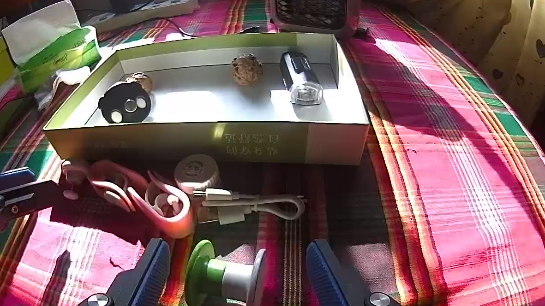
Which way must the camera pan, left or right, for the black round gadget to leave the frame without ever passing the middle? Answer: right
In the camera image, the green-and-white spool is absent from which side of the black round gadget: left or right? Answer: left
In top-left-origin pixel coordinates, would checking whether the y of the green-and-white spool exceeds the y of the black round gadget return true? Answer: yes
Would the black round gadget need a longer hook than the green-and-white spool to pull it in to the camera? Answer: yes
